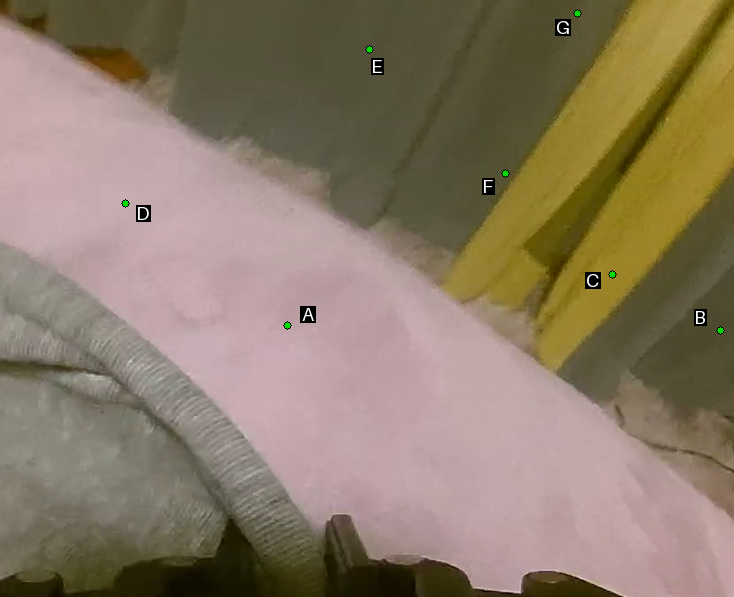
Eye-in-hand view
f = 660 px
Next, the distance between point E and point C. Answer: 19.1 inches.
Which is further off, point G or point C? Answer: Point C.
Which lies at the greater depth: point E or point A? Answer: Point E.
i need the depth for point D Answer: 9.6 inches.
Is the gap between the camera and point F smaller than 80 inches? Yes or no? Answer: Yes.
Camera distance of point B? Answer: 39.0 inches.
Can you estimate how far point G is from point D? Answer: 30.0 inches.
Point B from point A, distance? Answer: 38.6 inches.
